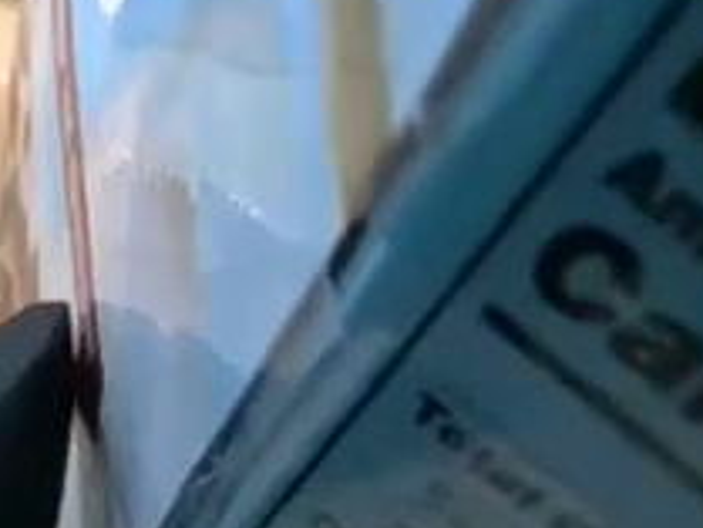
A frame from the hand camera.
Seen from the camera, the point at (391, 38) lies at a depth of 0.061 m.
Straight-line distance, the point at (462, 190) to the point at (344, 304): 0.011 m.
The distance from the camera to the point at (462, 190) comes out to 0.055 m.
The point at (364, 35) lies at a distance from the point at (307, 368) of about 0.020 m.
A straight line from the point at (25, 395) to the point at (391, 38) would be 0.044 m long.
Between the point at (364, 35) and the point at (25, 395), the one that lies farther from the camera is the point at (25, 395).
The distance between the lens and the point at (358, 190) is 0.062 m.
